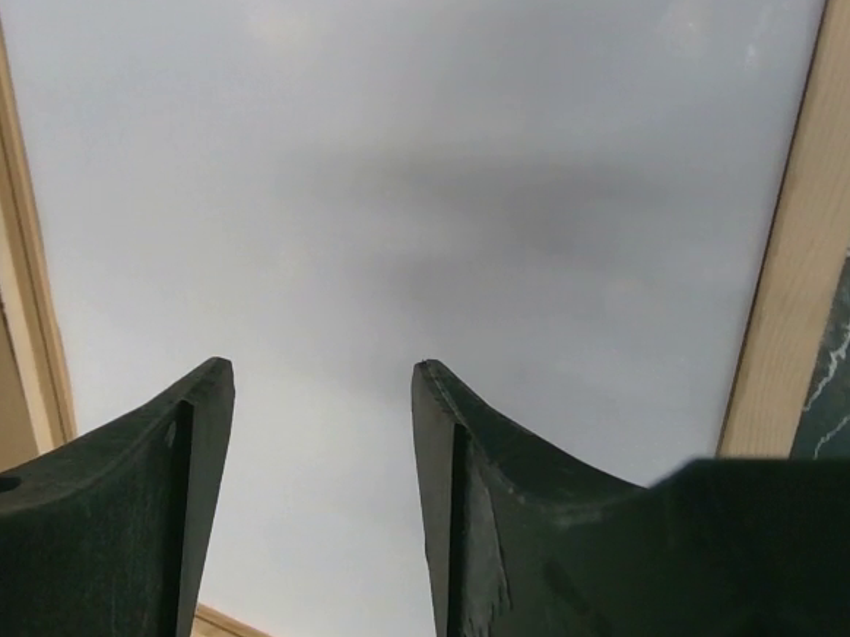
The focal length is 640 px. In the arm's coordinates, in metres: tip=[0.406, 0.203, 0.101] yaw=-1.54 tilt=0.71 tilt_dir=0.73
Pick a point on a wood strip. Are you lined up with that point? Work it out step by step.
Wood strip: at (839, 78)
Where the gripper would land if it went straight down: (450, 270)
Gap right in the image ≈ 0.098 m
Gap up in the image ≈ 0.066 m
Image right, in the arm's axes = (cos(yaw), sin(yaw)) = (cos(-1.54), sin(-1.54)) = (0.031, -1.000)
Image up, in the arm's axes = (-sin(yaw), cos(yaw)) = (1.000, 0.031)
Move = gap right * image right + gap up * image up = 0.098 * (0.031, -1.000) + 0.066 * (1.000, 0.031) = (0.069, -0.096) m
New position = tip + move = (0.406, 0.203) + (0.069, -0.096) = (0.475, 0.107) m
Distance to move = sqrt(0.069^2 + (-0.096)^2) = 0.118 m
Lined up (within 0.02 m)? 0.118 >= 0.02, so no
